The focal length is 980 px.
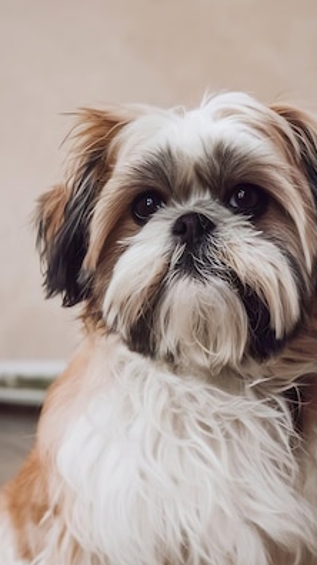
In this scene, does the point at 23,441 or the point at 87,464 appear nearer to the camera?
the point at 87,464

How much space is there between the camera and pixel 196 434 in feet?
4.10

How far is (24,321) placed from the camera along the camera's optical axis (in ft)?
15.7

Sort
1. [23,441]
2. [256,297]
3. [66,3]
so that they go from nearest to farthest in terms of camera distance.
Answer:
[256,297], [23,441], [66,3]

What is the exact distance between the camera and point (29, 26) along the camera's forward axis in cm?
477

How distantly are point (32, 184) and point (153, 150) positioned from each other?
3.68 meters

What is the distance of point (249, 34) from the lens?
514cm

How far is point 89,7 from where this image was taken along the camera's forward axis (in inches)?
191

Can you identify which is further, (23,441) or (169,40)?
(169,40)

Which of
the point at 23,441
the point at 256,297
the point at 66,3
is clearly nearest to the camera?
the point at 256,297

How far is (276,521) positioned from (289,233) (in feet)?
1.19

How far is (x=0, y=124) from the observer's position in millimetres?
4765

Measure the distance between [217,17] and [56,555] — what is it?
4144mm

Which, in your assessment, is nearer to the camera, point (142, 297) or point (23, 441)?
point (142, 297)

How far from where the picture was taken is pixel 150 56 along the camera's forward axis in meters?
4.97

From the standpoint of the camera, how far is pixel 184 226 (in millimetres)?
1175

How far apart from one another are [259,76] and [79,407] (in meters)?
4.09

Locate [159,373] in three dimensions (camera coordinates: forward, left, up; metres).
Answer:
(1.25, 0.00, -0.12)

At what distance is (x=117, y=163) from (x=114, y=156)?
0.12 feet

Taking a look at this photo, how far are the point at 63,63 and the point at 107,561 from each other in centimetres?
385

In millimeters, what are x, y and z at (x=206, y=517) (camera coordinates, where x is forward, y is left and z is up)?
(1203, -59, -292)

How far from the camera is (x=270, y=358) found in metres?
1.22

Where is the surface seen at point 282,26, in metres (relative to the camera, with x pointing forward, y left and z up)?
(5.20, -0.65, 1.35)
